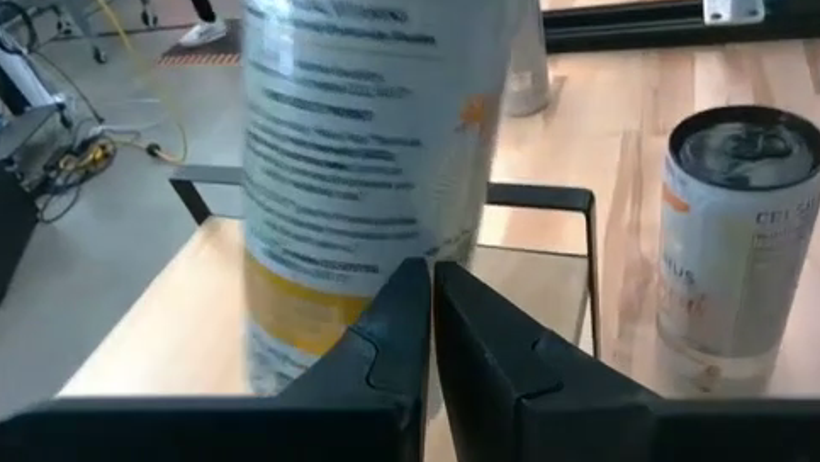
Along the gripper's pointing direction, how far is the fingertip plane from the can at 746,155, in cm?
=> 11.0 cm
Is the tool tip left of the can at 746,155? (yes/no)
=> Yes
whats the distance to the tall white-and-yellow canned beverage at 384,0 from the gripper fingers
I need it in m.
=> 0.054 m
